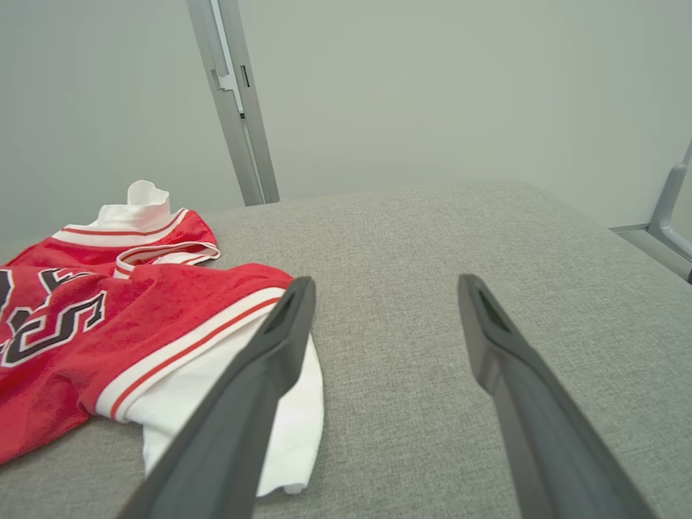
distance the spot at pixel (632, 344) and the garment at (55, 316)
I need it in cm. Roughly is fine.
39 cm

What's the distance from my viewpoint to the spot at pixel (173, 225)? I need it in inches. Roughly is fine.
15 in

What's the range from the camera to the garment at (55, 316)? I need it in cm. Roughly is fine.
24 cm

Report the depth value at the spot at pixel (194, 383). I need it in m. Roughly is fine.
0.20 m

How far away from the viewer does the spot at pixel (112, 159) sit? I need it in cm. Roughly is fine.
70 cm

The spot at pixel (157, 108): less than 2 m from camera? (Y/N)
Y

